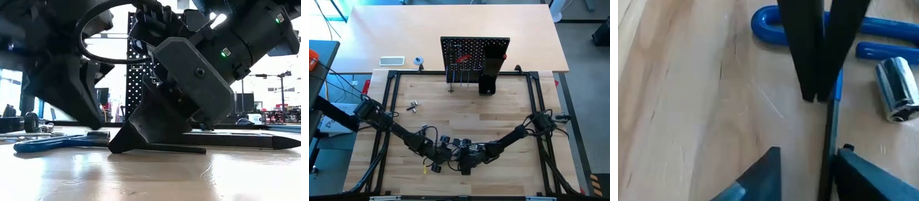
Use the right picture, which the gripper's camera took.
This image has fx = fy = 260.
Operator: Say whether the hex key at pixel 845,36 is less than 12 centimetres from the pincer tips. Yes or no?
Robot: yes
